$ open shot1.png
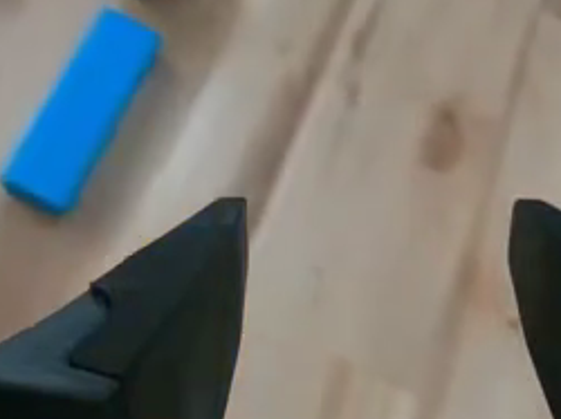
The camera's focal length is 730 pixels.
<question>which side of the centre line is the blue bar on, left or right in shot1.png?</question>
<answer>left</answer>
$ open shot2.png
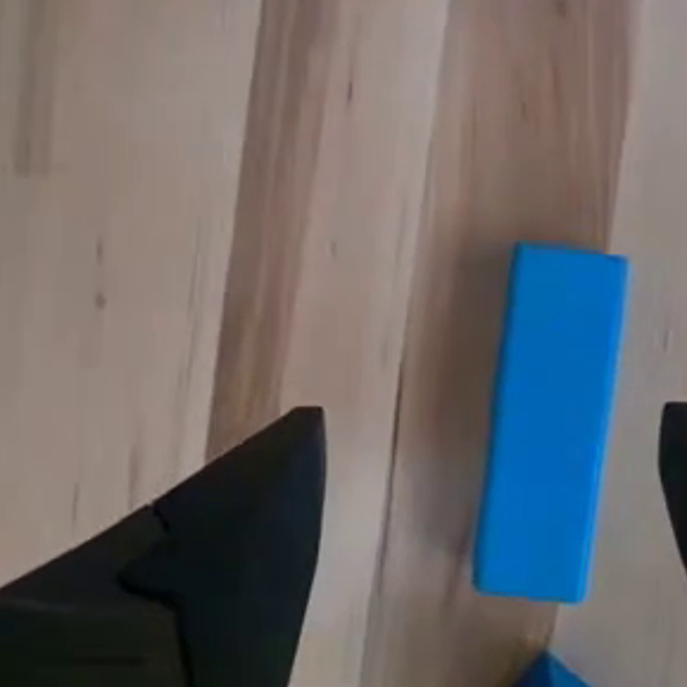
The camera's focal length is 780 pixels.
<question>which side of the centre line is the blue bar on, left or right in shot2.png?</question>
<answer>right</answer>
